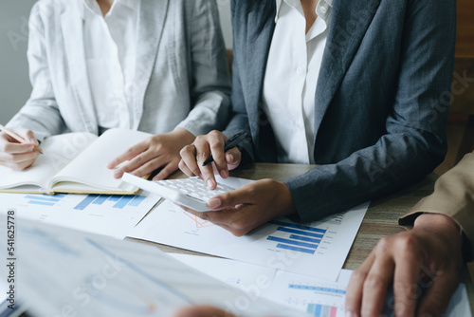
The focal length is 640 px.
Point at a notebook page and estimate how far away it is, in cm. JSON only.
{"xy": [99, 161], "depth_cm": 99.3}
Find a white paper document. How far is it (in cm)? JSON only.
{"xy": [260, 242], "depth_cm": 80.3}
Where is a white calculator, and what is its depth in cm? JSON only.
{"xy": [180, 190], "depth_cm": 83.7}
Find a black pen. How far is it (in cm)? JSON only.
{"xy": [228, 145], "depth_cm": 97.1}
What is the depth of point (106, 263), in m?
0.626
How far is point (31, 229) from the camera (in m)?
0.654
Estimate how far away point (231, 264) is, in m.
0.768
